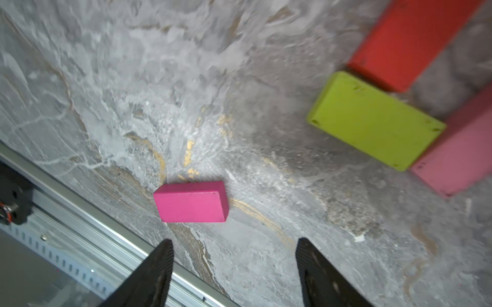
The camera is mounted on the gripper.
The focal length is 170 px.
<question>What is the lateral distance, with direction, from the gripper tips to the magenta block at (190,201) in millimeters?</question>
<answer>Left 38 mm.</answer>
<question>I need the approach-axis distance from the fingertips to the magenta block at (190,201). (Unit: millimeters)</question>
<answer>44 mm.</answer>
